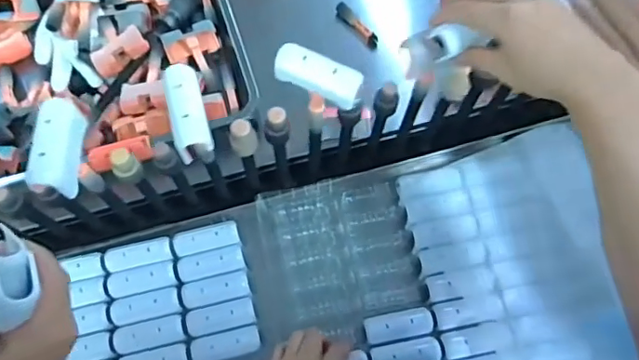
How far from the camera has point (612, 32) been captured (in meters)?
0.455

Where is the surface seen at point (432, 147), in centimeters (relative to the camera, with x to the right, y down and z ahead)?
(14.4, -4.0, 68.0)

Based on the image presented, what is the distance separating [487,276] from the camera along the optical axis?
23.53 inches

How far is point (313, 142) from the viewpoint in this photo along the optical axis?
582 millimetres

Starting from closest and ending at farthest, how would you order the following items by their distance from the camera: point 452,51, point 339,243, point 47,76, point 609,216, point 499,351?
point 609,216 → point 452,51 → point 499,351 → point 339,243 → point 47,76

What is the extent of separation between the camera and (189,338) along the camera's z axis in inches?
22.37

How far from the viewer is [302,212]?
2.115 ft

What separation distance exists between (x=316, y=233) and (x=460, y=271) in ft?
0.569

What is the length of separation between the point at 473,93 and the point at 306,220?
0.808 ft

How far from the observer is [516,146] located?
0.653m

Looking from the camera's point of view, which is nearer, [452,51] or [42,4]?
[452,51]

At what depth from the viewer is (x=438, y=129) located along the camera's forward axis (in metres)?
0.669

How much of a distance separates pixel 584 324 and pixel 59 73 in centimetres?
72.9

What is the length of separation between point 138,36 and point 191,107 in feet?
1.072

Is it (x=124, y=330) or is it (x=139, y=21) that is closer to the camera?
(x=124, y=330)

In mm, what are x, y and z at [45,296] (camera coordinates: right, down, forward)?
(-192, 82, 357)

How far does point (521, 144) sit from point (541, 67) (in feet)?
0.887

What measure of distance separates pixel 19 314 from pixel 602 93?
16.97 inches

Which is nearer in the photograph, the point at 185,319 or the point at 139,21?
the point at 185,319

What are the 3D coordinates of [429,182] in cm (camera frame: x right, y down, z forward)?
(13.3, 0.5, 64.4)

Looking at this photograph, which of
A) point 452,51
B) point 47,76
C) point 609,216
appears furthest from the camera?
point 47,76

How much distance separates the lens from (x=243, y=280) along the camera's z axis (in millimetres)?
596

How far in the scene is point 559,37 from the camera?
1.268 ft
